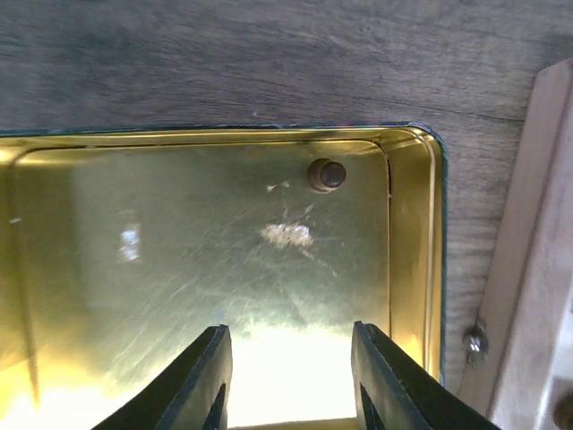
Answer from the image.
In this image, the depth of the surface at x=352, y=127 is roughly 16 cm.
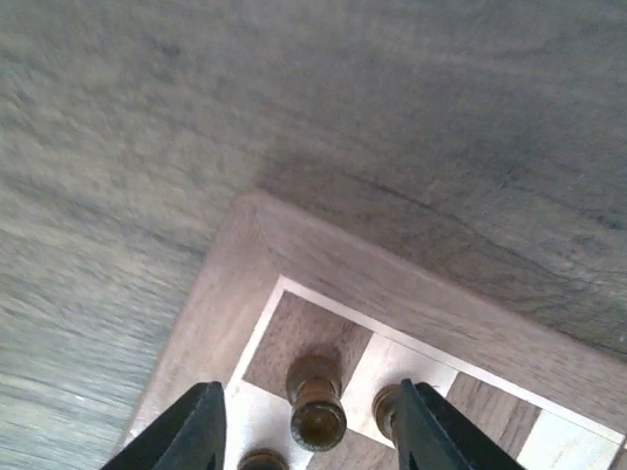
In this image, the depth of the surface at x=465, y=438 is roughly 7 cm.
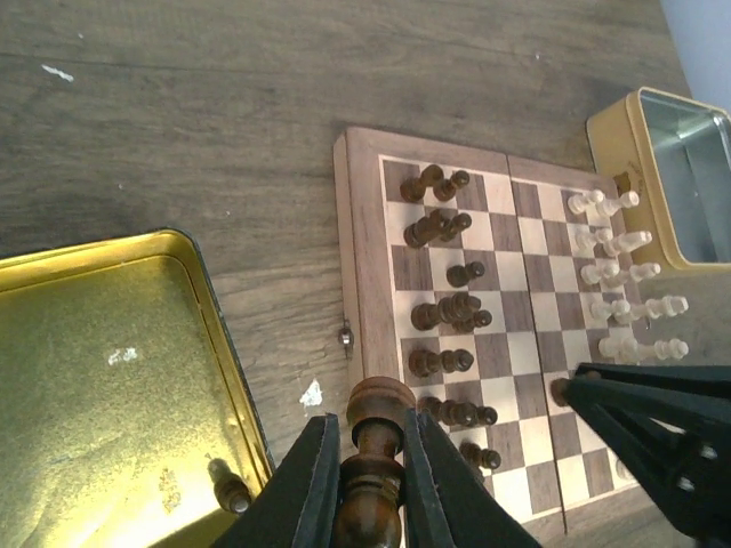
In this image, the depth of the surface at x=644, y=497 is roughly 35 cm.
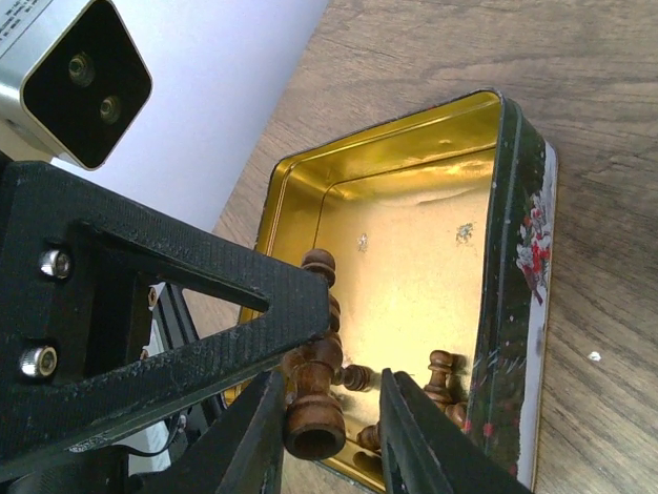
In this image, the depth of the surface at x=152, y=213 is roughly 10 cm.
